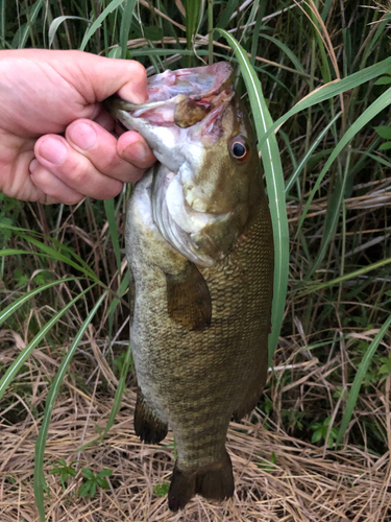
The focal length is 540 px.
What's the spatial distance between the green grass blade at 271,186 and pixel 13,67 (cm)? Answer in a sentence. Between the green grass blade at 271,186 and pixel 13,67, the distance is 23.3 centimeters.
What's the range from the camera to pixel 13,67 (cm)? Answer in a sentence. The depth of pixel 13,67 is 44.7 centimeters.
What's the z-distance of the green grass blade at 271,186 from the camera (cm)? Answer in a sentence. The depth of the green grass blade at 271,186 is 41.9 centimeters.
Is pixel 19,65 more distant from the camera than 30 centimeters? Yep.
